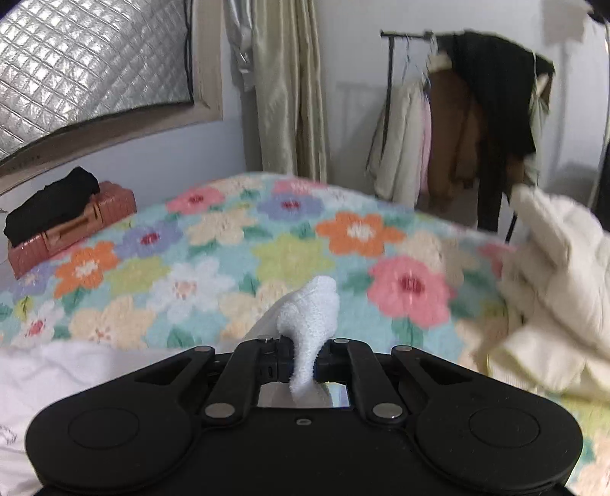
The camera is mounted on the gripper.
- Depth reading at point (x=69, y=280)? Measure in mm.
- The camera sees point (x=69, y=280) at a depth of 436 mm.
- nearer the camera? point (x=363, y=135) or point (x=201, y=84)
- For point (x=363, y=135) versus point (x=201, y=84), closer to the camera is point (x=201, y=84).
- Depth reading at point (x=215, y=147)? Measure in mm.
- The camera sees point (x=215, y=147) at a depth of 1190 mm.
